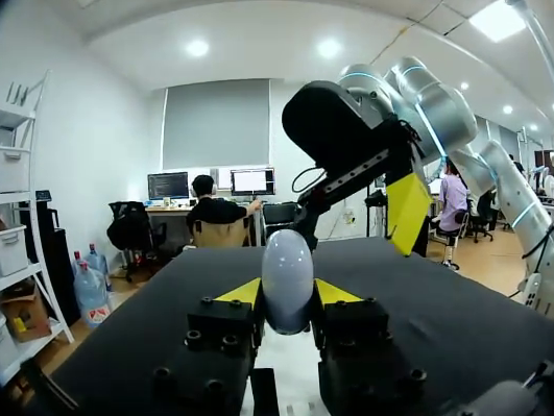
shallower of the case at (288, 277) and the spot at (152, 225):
case at (288, 277)
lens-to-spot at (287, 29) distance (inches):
64
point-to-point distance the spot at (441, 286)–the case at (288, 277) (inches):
16
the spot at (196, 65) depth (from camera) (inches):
86
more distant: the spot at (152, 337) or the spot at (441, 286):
spot at (441, 286)
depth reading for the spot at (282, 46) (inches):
76
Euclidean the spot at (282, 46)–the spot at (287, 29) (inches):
13
